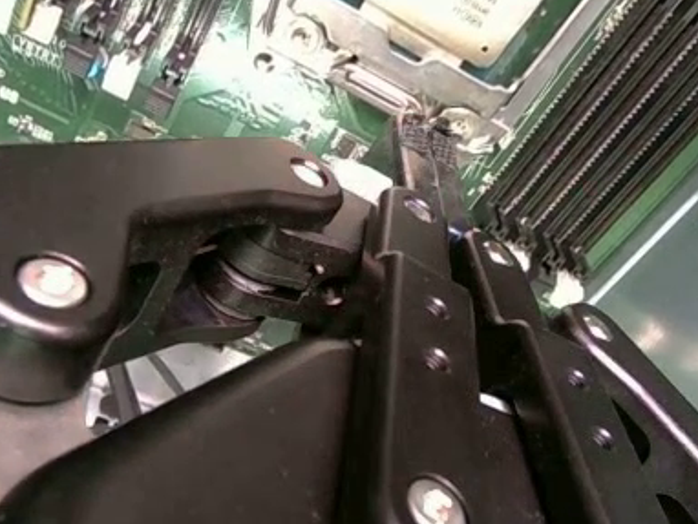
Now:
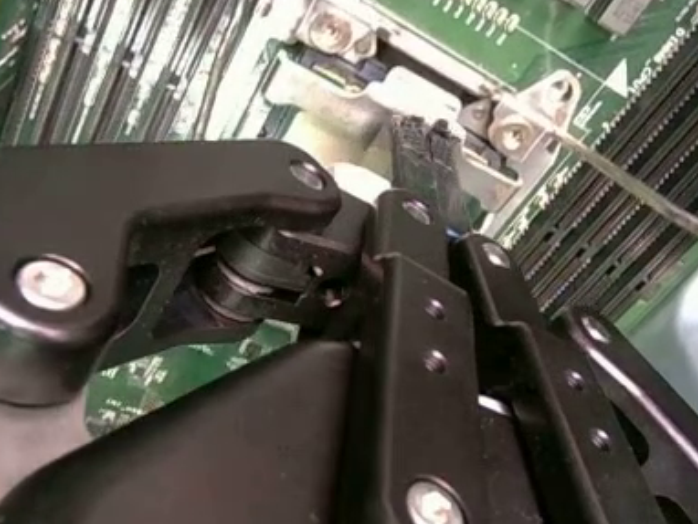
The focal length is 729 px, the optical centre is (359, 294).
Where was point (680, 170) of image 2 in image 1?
out of view
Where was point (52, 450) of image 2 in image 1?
on the gripper
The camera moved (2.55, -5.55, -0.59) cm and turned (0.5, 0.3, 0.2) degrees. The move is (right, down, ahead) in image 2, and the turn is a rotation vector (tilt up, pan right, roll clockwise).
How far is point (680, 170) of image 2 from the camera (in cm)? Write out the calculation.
Match in image 1: out of view, so can't triangulate
Depth ≈ 17.1 cm
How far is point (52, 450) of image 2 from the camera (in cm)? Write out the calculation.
Match in image 1: it moves with the camera, so can't triangulate
Depth ≈ 7.1 cm
